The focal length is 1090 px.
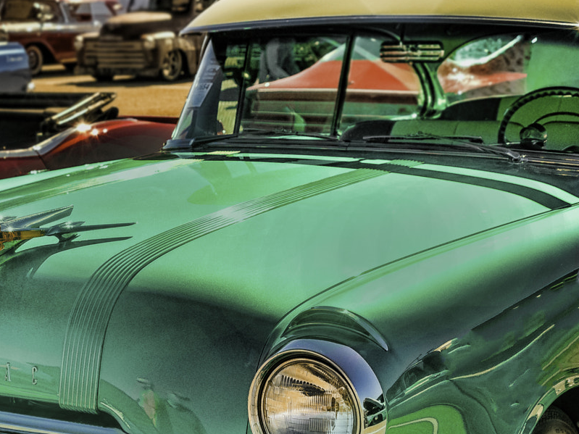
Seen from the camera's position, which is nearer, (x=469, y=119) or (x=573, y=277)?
(x=573, y=277)

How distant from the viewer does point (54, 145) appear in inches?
217

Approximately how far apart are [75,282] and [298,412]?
609 mm

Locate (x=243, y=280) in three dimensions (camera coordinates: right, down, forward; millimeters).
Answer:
(-91, 125, 2153)

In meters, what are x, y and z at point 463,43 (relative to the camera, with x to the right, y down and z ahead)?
(0.52, -0.51, 3.28)

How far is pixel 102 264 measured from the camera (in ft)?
7.51

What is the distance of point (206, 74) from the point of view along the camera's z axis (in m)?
3.79

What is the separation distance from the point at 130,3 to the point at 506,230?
63.9 ft

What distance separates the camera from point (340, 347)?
1.86 meters

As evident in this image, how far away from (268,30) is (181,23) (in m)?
17.4

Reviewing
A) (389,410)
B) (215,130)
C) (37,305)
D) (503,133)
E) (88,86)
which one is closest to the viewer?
(389,410)

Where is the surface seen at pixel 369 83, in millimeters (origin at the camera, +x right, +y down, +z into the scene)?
(246, -404, 3370)

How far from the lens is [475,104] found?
326 cm

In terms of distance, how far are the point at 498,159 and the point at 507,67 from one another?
0.32 metres

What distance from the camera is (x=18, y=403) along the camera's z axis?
218cm

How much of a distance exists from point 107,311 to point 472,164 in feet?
4.17

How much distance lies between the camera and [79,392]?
211 cm

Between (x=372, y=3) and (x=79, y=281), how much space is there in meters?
1.55

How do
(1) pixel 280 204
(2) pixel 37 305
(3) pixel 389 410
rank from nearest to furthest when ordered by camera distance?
(3) pixel 389 410 → (2) pixel 37 305 → (1) pixel 280 204

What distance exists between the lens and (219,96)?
3.76 metres

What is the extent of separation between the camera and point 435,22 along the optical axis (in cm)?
324

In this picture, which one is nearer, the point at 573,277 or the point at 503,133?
the point at 573,277
